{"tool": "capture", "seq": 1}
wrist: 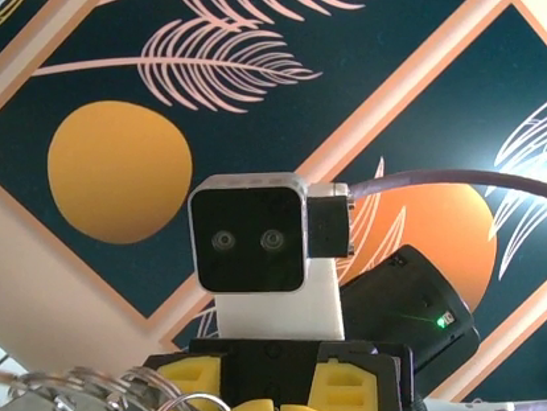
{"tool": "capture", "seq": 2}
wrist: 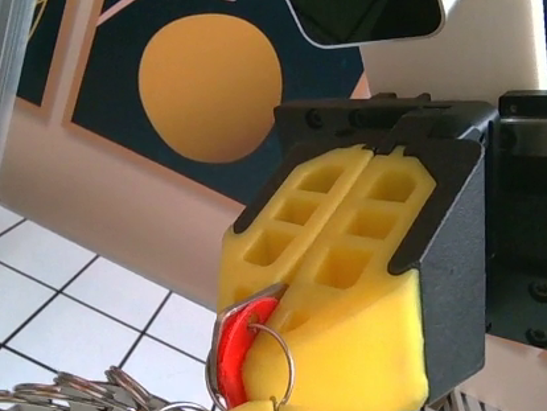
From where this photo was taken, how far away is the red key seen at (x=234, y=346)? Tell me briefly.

Estimated at 0.10 m.

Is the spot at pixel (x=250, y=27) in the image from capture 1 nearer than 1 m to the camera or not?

yes

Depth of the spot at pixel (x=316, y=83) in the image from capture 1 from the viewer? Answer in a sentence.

The spot at pixel (x=316, y=83) in the image from capture 1 sits about 0.66 m away.

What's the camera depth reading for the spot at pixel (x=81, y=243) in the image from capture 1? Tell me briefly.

0.66 m from the camera.

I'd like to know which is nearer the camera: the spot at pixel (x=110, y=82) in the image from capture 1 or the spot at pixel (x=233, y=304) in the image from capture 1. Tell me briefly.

The spot at pixel (x=233, y=304) in the image from capture 1.

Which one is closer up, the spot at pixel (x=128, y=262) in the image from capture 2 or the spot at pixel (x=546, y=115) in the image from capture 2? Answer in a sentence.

The closer one is the spot at pixel (x=546, y=115) in the image from capture 2.

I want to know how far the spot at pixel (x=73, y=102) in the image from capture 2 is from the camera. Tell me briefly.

Roughly 0.67 m.

